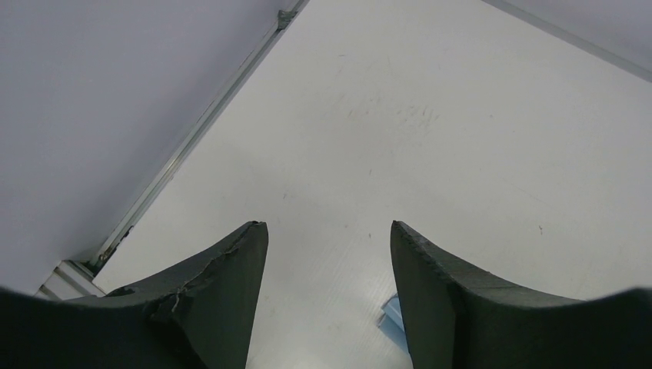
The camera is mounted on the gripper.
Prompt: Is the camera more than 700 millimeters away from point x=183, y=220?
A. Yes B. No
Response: B. No

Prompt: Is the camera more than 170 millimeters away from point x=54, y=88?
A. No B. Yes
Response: B. Yes

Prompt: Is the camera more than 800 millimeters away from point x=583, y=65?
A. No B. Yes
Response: A. No

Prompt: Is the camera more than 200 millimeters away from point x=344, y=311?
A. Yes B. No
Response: A. Yes

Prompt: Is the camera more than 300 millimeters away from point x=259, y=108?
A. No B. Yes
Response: B. Yes

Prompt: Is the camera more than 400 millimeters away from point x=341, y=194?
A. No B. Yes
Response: B. Yes

